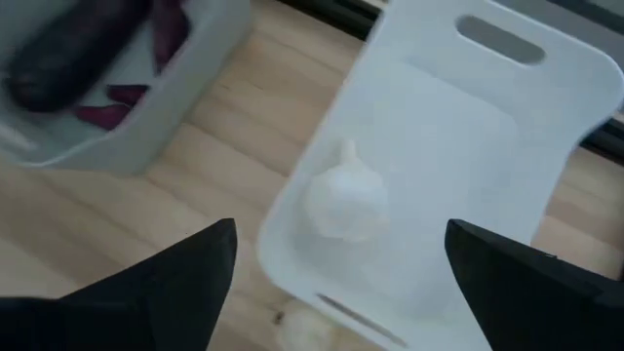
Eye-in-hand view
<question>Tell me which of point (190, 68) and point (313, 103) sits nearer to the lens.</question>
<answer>point (190, 68)</answer>
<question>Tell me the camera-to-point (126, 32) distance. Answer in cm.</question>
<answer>24.9</answer>
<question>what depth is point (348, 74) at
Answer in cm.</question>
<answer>26.2</answer>
